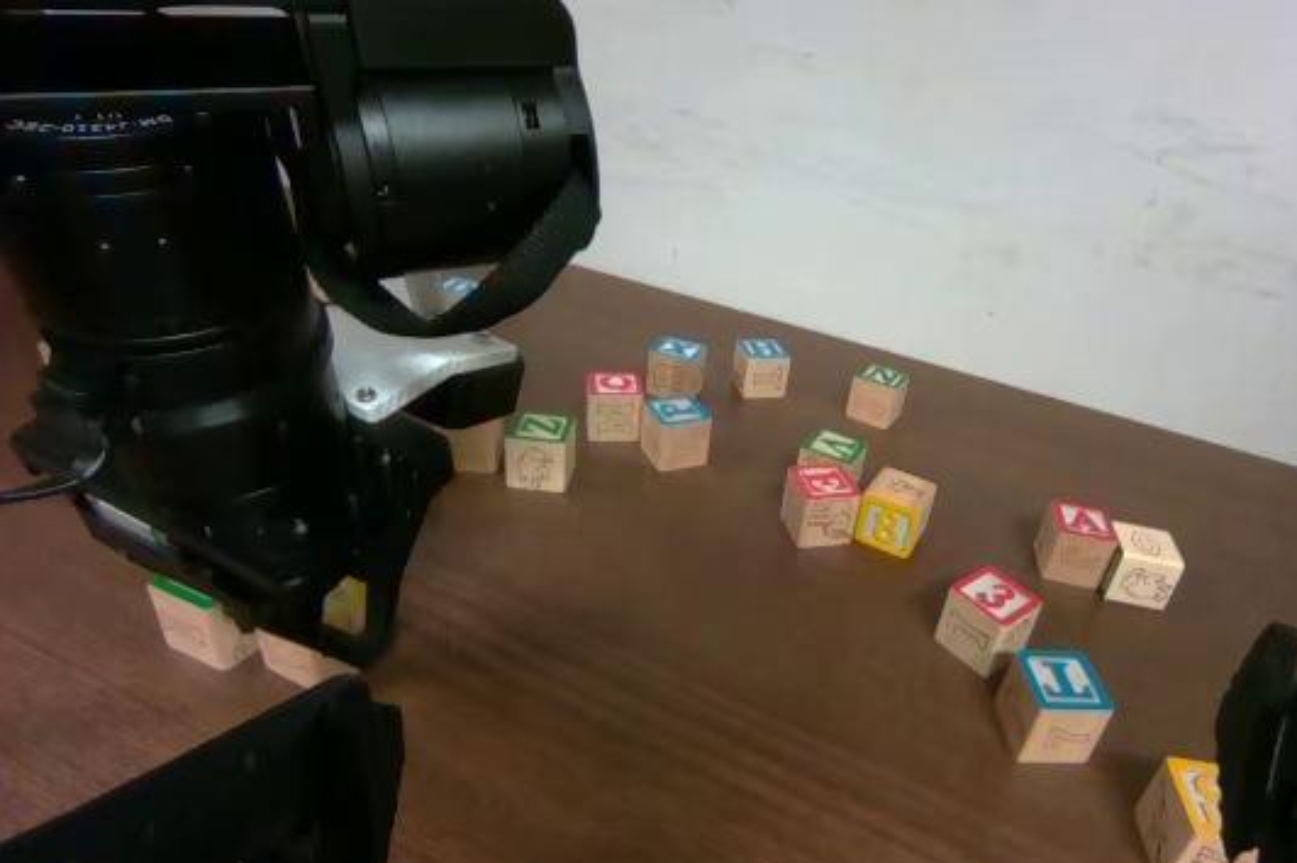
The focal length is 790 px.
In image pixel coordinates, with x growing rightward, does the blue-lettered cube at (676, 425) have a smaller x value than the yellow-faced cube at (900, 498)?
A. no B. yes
B. yes
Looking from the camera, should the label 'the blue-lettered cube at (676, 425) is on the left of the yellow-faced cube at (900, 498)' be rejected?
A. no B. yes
A. no
